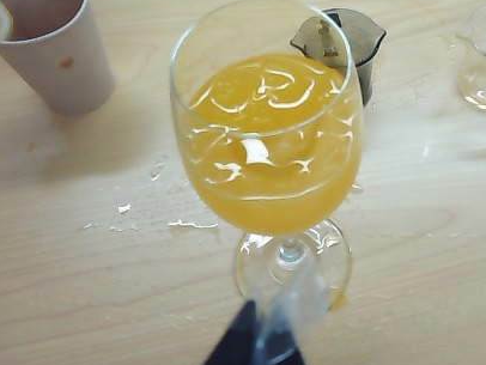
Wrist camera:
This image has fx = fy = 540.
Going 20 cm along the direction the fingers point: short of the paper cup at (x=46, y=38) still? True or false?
true

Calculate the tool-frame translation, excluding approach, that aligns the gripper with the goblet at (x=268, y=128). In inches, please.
Aligning the claw with the goblet at (x=268, y=128) in the gripper's frame takes 0.4 in to the left and 1.3 in down.

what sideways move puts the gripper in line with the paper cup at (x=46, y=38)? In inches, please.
To line the gripper up with the paper cup at (x=46, y=38), it needs to move 6.4 in to the left.

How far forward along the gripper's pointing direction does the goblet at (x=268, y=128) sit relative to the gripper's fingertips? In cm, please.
Counting only the direction the gripper points, the goblet at (x=268, y=128) is ahead of the jaw tips by 12.0 cm.

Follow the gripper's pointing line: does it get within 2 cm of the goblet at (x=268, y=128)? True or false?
false

